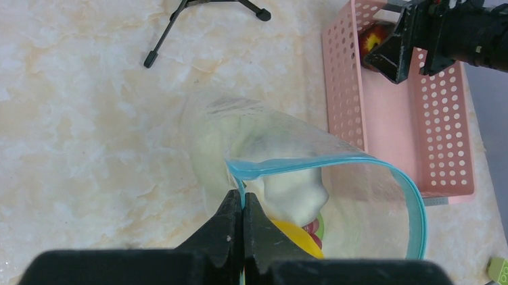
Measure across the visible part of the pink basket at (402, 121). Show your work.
Actual size ≈ 21.8 cm
Edge pixels: (328, 108), (464, 95)
Size in the image = sqrt((464 - 328)^2 + (108 - 95)^2) = 137 px
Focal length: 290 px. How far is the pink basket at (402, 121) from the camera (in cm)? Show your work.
Distance = focal length * actual size / size in the image = 290 * 21.8 / 137 = 46.1 cm
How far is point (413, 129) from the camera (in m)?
0.52
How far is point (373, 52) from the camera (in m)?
0.42
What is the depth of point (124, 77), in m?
0.36
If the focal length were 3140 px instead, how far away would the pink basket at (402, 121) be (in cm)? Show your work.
Distance = focal length * actual size / size in the image = 3140 * 21.8 / 137 = 499.6 cm
